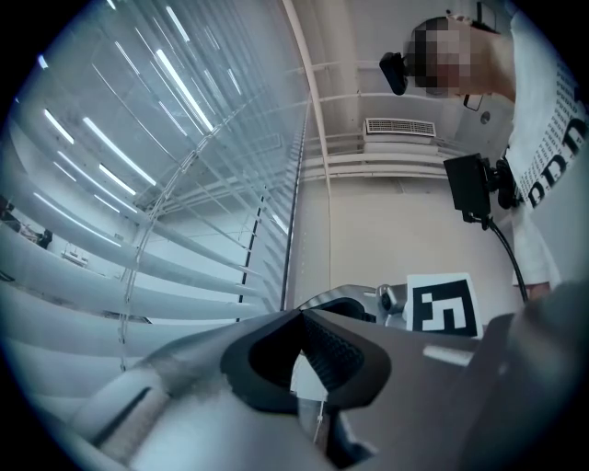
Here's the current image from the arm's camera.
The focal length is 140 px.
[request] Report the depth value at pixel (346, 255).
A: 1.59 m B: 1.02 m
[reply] A: 1.59 m
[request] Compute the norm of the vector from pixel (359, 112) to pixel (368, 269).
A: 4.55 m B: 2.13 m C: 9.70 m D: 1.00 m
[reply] B: 2.13 m
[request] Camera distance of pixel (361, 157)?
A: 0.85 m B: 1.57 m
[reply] B: 1.57 m
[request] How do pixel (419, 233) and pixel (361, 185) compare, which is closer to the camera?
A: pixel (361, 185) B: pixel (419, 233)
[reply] B: pixel (419, 233)
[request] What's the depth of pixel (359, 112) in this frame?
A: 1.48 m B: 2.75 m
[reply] A: 1.48 m
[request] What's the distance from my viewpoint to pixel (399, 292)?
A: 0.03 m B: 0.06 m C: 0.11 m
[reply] C: 0.11 m
